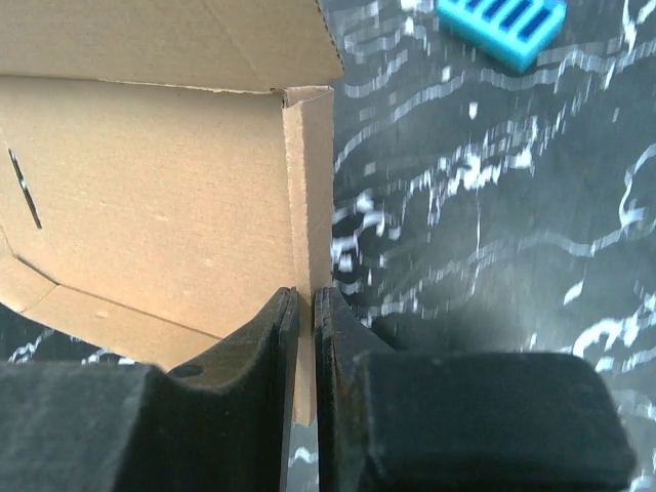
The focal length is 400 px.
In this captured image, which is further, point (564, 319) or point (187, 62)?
point (564, 319)

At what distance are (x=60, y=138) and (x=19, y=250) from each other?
10.0 cm

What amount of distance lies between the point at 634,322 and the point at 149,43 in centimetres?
20.5

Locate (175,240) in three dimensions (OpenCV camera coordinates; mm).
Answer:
(-71, -4, 186)

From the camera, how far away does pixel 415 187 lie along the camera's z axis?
0.211 metres

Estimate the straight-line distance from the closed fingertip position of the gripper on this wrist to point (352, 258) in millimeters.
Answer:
71

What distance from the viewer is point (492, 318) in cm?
18.7

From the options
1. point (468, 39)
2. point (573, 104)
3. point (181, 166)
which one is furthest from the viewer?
point (468, 39)

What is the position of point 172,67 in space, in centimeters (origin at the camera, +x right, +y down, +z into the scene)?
(-4.4, -5.1, 11.2)

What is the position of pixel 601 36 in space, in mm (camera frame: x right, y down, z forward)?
(132, -104, 194)

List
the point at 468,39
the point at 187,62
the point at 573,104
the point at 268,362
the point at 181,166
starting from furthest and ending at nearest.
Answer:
the point at 468,39 > the point at 573,104 > the point at 181,166 > the point at 187,62 > the point at 268,362

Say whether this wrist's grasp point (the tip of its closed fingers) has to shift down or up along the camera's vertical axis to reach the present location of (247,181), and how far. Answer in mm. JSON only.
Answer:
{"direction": "up", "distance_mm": 44}

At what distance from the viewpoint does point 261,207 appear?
16.3 centimetres

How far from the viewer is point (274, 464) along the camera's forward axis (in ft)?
0.273

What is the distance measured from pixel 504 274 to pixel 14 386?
0.625 feet

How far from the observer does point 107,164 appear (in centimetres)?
18.0

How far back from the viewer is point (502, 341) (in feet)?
0.603

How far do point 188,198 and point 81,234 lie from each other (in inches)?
2.99

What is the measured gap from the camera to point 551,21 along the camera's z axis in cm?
18.9

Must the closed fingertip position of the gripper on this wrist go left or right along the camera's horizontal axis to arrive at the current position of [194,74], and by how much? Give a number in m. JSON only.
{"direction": "left", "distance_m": 0.030}

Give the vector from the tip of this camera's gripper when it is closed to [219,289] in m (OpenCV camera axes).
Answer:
(-0.043, 0.002, 0.038)

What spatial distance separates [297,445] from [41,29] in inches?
7.90

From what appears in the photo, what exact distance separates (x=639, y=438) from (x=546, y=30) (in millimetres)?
184

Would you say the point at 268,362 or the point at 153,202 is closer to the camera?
the point at 268,362

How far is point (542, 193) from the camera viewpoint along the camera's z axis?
0.623ft

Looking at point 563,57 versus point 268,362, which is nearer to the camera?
point 268,362

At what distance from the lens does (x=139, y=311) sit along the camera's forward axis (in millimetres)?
217
